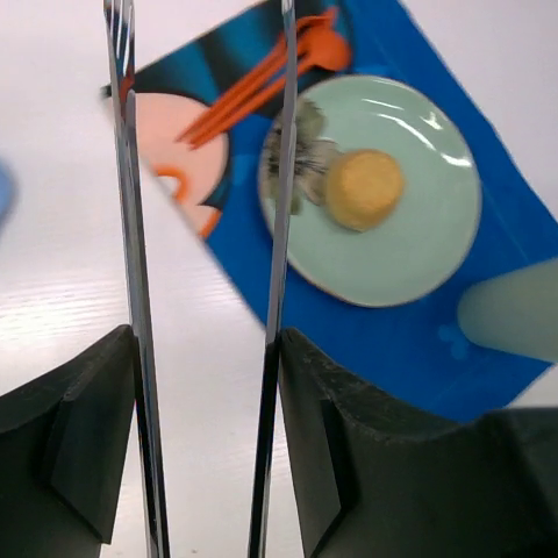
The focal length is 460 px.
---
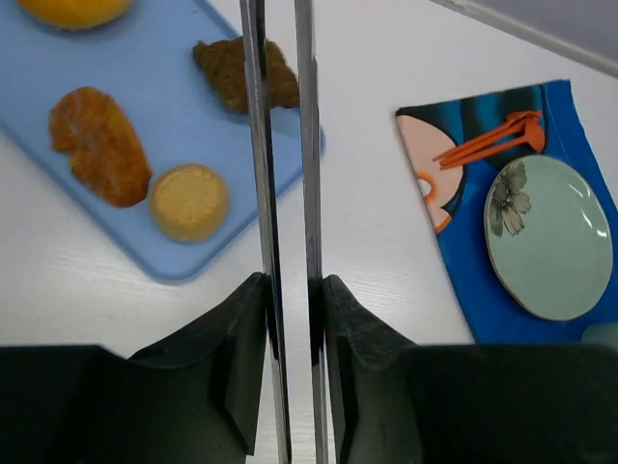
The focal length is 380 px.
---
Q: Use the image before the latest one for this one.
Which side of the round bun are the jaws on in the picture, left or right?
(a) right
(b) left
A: b
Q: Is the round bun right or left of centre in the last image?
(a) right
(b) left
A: b
